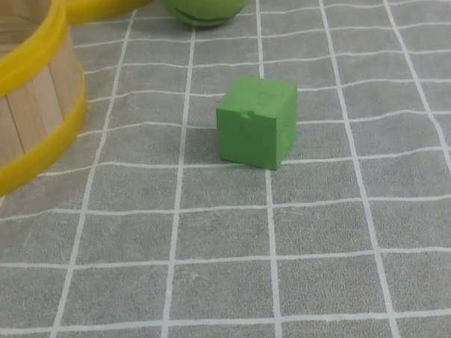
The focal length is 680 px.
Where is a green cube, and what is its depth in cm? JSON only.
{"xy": [257, 107], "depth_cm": 35.5}
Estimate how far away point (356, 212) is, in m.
0.340
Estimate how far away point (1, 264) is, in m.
0.329
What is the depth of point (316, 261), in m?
0.316
